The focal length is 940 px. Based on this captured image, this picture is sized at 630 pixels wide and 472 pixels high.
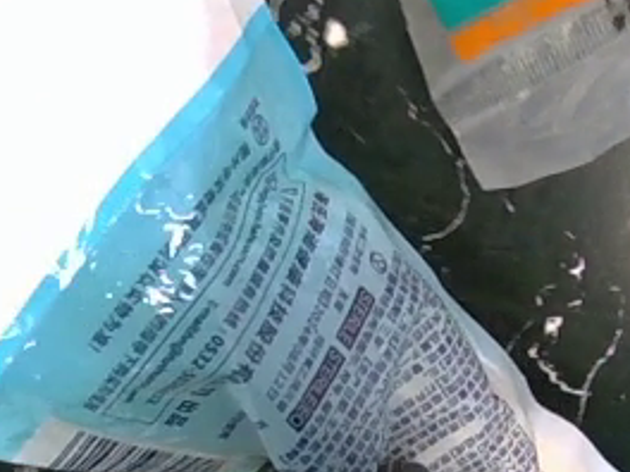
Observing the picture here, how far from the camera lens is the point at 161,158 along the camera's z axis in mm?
113

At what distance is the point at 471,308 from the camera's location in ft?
0.643

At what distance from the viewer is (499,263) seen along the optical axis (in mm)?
192

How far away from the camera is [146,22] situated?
0.113m

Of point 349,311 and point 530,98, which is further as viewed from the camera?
point 530,98

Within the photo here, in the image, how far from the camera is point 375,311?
134 millimetres

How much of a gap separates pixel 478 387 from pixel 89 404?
0.215 feet

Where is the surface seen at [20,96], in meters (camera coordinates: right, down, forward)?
(-0.033, -0.015, 0.112)

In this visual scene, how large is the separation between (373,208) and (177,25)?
0.138 ft

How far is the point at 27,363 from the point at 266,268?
0.031m

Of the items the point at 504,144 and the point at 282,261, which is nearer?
the point at 282,261

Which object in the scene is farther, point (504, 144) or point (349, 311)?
point (504, 144)

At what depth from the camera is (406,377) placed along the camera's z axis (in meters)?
0.141

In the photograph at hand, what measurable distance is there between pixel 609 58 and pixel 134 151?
3.47 inches

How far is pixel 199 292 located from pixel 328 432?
1.18 inches

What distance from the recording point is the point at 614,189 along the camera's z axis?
0.183 m

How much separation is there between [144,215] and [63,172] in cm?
1.0

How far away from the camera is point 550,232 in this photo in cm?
18.8

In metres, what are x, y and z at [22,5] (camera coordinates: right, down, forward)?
(-0.032, -0.025, 0.112)

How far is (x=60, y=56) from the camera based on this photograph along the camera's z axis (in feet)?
0.366

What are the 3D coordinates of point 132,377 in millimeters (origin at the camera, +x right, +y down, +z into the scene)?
(-22, 18, 117)
